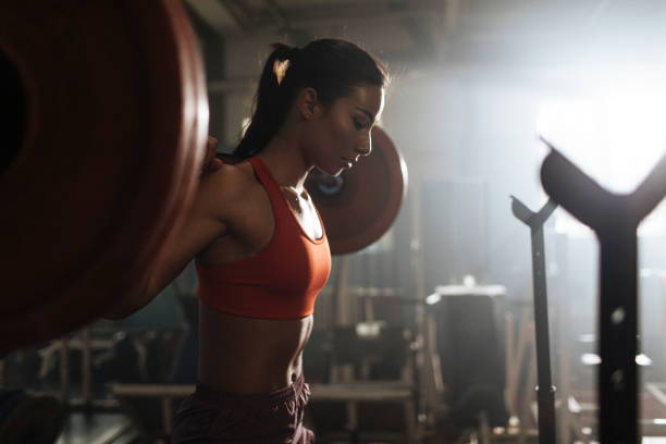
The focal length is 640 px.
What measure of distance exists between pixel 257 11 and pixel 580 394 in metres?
4.30

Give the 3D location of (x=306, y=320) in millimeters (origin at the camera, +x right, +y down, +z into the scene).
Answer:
(-44, 164, 1070)

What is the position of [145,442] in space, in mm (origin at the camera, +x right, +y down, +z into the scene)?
(-935, 1098, 3203)

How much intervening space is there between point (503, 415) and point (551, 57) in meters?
4.08

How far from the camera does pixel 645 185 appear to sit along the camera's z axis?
0.59m

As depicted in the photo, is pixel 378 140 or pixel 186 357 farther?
pixel 186 357

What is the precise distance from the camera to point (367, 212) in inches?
60.3

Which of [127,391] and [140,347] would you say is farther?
[140,347]

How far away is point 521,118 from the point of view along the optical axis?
6.32 metres

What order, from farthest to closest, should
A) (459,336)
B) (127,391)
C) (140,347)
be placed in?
(140,347), (459,336), (127,391)

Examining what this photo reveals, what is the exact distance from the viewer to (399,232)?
611cm

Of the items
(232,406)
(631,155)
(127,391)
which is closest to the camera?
(232,406)

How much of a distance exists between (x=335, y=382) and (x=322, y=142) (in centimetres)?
310

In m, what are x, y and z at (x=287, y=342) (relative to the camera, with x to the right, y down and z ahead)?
(-0.07, 0.19, 1.03)

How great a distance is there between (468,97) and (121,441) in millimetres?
4405

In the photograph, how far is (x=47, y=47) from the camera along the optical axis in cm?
51

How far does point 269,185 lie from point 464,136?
557 cm

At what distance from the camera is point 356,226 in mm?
1515

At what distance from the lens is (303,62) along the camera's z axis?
1.13m

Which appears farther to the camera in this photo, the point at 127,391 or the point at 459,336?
the point at 459,336

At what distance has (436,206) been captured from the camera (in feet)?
18.7

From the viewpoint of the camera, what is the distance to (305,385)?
45.4 inches

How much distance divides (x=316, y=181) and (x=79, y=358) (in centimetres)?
436
